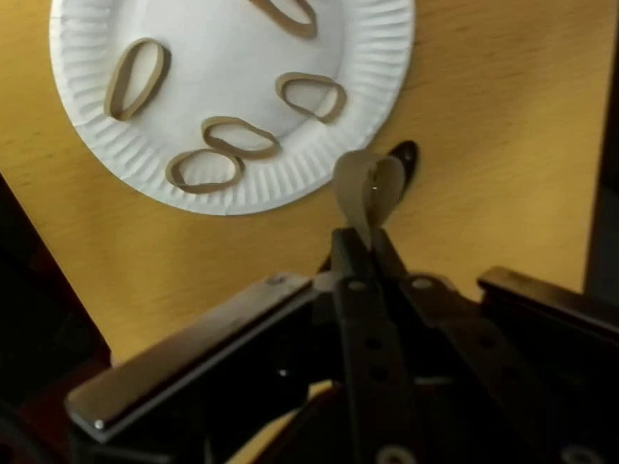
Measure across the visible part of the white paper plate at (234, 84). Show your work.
True span: about 22.6 cm
Edges: (56, 84), (401, 84)
Span in the image = 401 - 56 = 345 px
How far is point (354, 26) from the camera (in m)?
0.344
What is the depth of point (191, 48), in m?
0.325
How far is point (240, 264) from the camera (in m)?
0.427
